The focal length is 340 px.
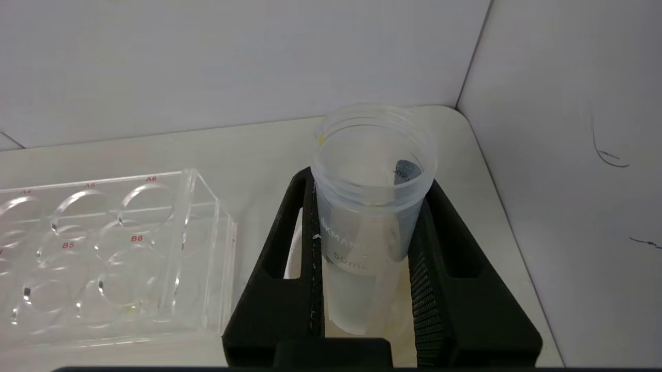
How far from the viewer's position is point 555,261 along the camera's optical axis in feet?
0.622

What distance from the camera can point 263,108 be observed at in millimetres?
291

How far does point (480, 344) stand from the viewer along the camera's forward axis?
0.065 metres

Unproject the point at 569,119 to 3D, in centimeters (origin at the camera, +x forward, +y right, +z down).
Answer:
(16.6, 11.8, -3.6)

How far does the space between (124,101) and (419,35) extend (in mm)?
236

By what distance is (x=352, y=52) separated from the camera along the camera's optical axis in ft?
0.823

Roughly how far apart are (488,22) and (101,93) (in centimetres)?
29.5

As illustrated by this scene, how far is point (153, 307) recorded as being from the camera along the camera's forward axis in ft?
0.505

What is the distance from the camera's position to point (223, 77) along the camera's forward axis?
0.260m

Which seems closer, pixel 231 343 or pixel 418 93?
pixel 231 343

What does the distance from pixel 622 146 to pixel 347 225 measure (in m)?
0.124

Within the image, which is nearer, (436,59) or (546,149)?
(546,149)

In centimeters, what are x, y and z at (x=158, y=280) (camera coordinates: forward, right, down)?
(16.2, -8.4, 4.3)

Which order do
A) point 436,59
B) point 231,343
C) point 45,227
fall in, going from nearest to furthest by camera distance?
1. point 231,343
2. point 45,227
3. point 436,59

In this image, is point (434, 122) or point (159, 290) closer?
point (159, 290)

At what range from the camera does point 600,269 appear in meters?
0.157

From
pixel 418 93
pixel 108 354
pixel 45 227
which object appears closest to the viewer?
pixel 45 227

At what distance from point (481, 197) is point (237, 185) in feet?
0.620

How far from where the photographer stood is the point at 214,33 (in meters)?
0.229

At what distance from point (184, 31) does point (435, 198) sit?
209 millimetres

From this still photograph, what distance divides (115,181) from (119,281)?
0.060 meters

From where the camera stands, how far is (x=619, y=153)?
139mm

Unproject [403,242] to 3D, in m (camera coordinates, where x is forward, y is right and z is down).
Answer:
(0.108, 0.023, 0.017)
